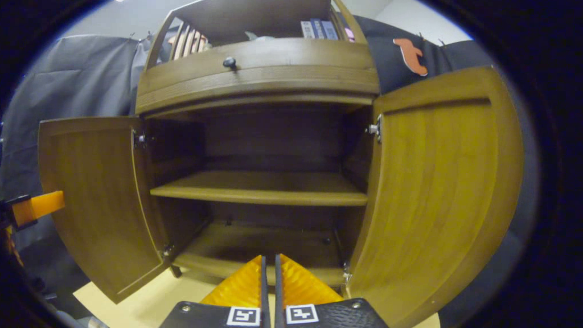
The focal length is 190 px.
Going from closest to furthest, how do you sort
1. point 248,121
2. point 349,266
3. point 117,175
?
point 117,175
point 349,266
point 248,121

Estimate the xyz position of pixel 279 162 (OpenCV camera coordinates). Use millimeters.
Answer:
(-44, -6, 660)

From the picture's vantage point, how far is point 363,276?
0.297 meters

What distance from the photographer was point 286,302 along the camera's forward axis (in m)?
0.069

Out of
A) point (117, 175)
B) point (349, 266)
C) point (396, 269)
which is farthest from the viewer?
point (349, 266)

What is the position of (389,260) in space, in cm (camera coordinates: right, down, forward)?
(16.5, 16.5, 22.3)

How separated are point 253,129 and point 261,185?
0.298 meters

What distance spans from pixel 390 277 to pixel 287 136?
1.852 feet

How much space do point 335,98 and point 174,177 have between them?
0.500 meters

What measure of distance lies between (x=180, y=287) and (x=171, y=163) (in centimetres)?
47.0

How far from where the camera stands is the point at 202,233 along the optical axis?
60.4 cm

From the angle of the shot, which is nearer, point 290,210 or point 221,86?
point 221,86

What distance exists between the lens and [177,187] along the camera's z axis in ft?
1.303

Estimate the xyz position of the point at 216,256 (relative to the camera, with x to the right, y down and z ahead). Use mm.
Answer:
(-230, 330, 472)

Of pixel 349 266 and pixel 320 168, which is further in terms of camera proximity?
pixel 320 168

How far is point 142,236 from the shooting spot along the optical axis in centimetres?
30.8

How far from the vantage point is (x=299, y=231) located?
27.42 inches

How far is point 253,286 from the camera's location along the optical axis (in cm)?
8.4

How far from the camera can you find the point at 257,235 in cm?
64.1

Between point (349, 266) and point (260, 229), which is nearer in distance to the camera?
point (349, 266)

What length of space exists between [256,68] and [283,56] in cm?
6.0

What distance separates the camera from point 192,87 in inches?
11.93

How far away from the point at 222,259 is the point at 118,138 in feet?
1.590
